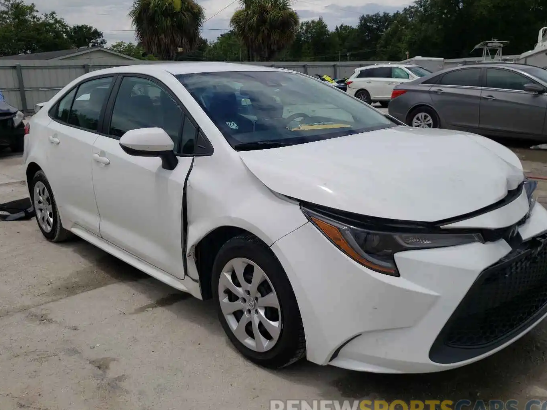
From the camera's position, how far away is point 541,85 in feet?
28.5

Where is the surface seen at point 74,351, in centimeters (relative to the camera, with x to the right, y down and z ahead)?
(-113, 84, 310)

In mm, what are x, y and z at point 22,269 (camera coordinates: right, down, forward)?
(-2040, 519, 4414)

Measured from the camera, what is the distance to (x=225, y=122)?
10.3ft

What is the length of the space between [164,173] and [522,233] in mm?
1965

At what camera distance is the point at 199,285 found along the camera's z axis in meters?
3.11

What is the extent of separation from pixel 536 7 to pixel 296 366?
4847 centimetres

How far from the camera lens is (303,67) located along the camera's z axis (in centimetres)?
2483

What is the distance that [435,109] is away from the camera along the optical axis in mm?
9957

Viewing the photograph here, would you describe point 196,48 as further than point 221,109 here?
Yes

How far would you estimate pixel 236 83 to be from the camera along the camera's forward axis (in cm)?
355

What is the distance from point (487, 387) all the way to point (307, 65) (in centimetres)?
2337

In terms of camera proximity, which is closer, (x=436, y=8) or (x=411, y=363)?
(x=411, y=363)

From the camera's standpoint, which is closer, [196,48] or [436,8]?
[196,48]

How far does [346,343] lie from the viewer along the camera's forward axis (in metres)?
2.40

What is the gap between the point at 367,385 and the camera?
2683 millimetres

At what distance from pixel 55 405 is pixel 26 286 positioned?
1.70 meters

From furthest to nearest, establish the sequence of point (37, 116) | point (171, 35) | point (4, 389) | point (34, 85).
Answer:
point (171, 35) > point (34, 85) > point (37, 116) > point (4, 389)

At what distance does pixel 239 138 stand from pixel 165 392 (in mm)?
1381

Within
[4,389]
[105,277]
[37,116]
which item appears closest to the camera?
[4,389]

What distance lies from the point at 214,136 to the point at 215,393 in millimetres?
1354

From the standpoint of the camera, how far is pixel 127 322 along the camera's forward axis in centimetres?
344

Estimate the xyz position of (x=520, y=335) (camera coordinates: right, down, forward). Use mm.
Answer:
(1149, 606, 2505)
